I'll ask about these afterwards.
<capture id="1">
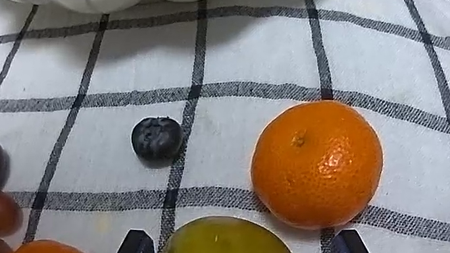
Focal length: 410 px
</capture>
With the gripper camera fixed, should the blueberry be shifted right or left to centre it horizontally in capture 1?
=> Right.
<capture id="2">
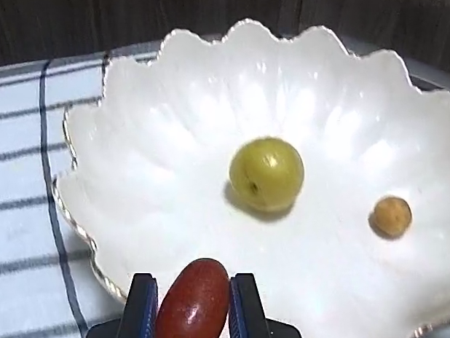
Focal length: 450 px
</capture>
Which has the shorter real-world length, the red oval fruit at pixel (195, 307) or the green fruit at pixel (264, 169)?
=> The red oval fruit.
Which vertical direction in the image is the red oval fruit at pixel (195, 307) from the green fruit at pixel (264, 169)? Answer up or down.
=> Down.
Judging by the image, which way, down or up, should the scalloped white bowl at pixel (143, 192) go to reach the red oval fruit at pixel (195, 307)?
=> Down.
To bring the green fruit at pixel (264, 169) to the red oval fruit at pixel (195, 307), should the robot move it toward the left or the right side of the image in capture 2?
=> Left.
